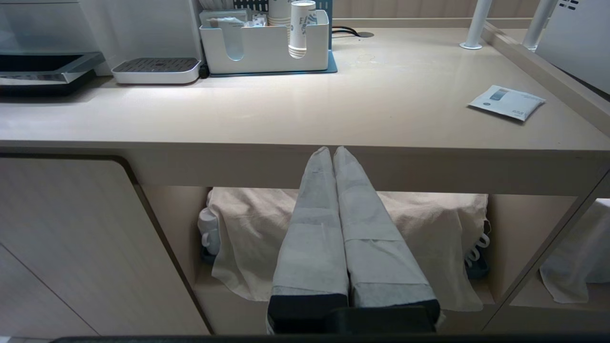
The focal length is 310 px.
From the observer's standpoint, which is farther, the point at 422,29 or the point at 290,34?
the point at 422,29

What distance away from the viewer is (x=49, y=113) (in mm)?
596

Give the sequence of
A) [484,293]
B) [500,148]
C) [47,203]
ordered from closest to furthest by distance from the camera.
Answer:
[500,148], [47,203], [484,293]

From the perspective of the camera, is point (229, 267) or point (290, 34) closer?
point (290, 34)

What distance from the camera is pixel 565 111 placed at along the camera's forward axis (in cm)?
55.5

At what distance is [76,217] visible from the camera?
0.638 meters

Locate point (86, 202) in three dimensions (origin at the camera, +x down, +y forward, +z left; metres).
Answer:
(0.055, 0.605, 0.432)

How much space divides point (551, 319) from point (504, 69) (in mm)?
670

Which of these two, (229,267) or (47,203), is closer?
(47,203)

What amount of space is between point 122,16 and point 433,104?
68.9 cm

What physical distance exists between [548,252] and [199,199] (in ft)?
2.709

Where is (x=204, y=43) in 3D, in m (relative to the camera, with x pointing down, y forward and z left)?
(-0.286, 0.671, 0.221)

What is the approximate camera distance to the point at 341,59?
78.5 centimetres

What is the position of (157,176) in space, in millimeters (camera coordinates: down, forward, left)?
(2, 559, 268)

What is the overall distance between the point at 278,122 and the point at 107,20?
1.578 feet

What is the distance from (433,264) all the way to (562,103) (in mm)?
443

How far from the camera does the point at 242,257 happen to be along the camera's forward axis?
0.835 metres

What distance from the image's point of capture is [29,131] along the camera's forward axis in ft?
1.783

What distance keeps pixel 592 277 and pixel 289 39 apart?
0.973 metres

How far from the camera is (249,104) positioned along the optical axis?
602 mm

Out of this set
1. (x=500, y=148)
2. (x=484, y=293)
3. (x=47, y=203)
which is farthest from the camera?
(x=484, y=293)

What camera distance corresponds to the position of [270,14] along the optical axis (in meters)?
0.711

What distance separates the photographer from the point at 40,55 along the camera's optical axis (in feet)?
2.228
